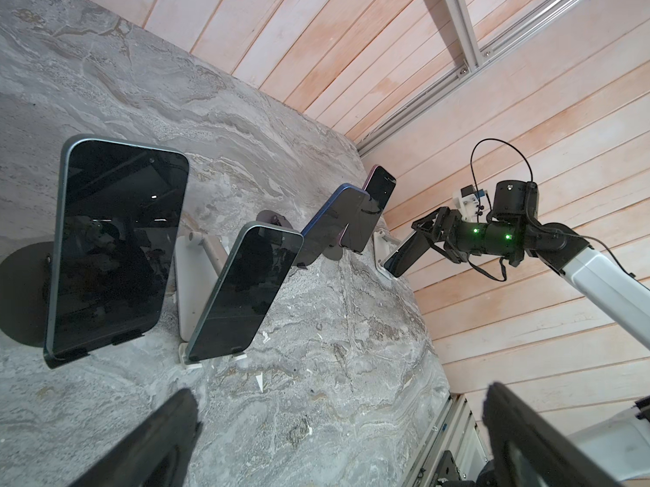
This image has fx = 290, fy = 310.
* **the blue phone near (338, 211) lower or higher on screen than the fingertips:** higher
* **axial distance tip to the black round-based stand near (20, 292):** 0.119 metres
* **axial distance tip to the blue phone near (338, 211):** 0.304 metres
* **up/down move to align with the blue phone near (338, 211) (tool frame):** down 0.062 metres
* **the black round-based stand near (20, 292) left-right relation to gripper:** left
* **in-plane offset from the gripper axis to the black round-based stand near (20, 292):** left 0.237 metres, down 0.046 metres
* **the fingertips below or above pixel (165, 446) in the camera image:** above
